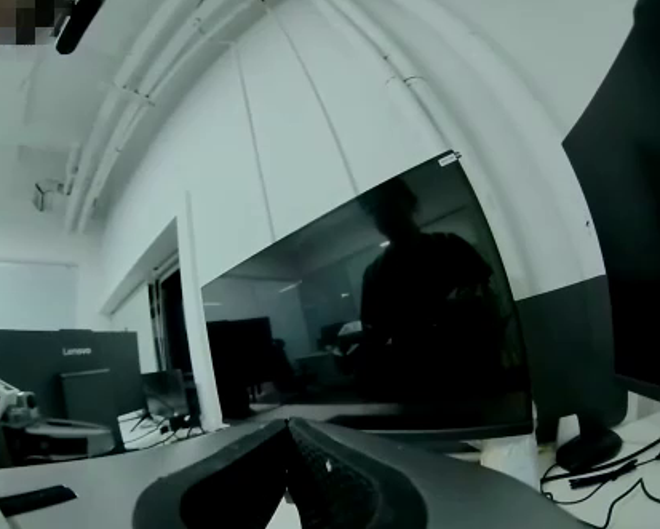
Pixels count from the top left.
Input: What's the distance from my viewpoint to the surface at x=173, y=333?
Output: approximately 1.42 metres
Input: From this vantage point, how far off is the surface at x=136, y=326?
Output: approximately 1.61 metres
Input: From the camera, how far is the surface at x=496, y=272?
Output: approximately 0.26 metres
Input: Next, the distance between the surface at x=173, y=333 and the surface at x=136, y=198.
Output: approximately 1.13 metres
Input: What's the camera-distance offset of the surface at x=136, y=198 beyond the surface at x=149, y=235?
Output: approximately 0.28 metres
Input: How far do you reckon the surface at x=376, y=210 is from the surface at x=149, y=235?
Output: approximately 1.51 metres
Input: What's the depth of the surface at x=376, y=210 in this frame?
Output: approximately 0.35 metres
Input: How far away does the surface at x=342, y=317 sit from the point where this was shot?
Output: approximately 0.36 metres
